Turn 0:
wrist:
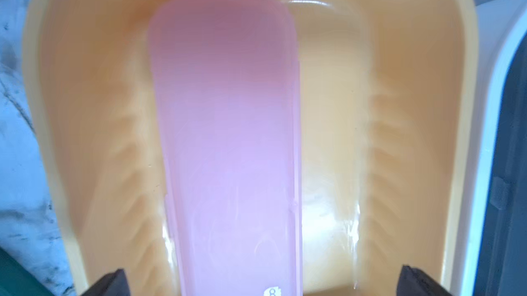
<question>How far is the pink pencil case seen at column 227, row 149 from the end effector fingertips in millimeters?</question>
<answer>69</answer>
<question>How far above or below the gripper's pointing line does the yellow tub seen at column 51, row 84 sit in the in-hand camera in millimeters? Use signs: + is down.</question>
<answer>-56</answer>
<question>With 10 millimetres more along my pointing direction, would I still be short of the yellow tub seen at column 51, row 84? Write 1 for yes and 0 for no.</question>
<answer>1</answer>
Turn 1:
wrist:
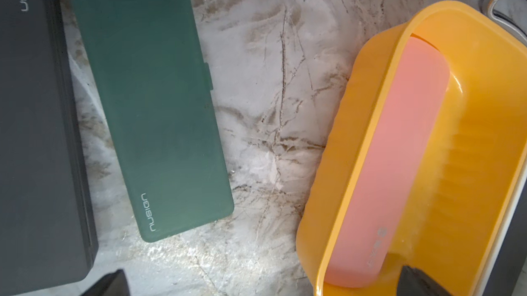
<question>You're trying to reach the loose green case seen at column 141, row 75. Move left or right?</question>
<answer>left</answer>
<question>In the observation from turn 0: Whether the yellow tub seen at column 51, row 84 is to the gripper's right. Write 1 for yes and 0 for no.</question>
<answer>0</answer>
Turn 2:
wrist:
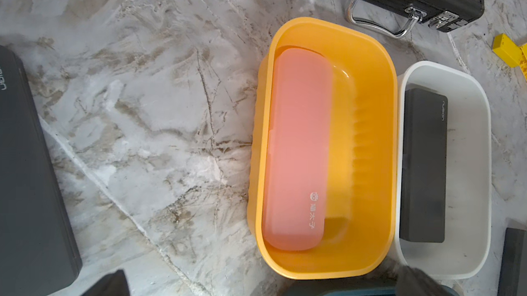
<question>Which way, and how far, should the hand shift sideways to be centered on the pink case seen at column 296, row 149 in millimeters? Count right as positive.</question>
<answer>37</answer>
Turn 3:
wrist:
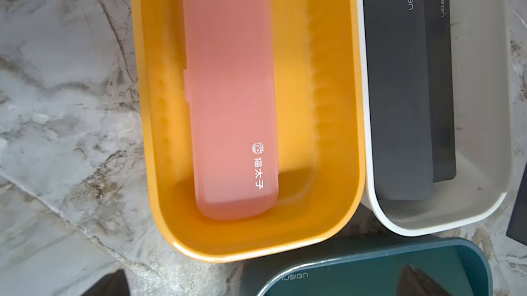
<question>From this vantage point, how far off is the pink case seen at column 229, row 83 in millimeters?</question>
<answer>235</answer>
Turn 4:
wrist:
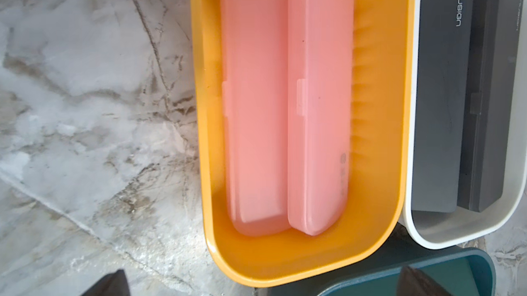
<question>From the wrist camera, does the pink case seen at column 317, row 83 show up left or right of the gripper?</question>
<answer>right</answer>
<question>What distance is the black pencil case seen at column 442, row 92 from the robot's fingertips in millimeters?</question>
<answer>241</answer>
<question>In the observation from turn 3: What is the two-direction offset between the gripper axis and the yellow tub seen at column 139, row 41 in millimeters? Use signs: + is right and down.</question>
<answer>(-79, -54)</answer>
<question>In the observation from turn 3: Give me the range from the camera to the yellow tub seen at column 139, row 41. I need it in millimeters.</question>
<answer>179</answer>
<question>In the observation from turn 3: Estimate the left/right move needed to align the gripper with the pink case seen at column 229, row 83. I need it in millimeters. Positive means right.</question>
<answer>-29</answer>
